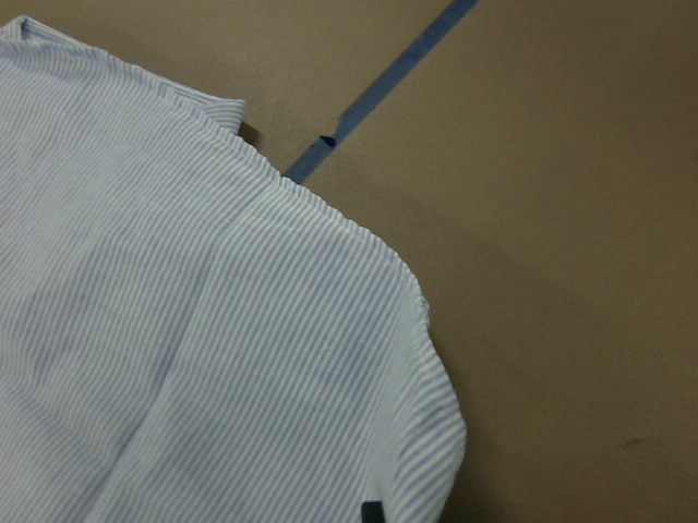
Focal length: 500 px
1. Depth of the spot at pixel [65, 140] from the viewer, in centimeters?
22.7 cm
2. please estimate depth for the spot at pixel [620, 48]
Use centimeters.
21.4 cm
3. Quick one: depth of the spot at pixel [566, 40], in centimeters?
22.0 cm
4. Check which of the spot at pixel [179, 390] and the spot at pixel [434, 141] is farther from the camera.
The spot at pixel [434, 141]
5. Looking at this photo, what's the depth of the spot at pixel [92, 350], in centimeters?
19.2 cm
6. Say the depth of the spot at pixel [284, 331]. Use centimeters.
17.8 cm
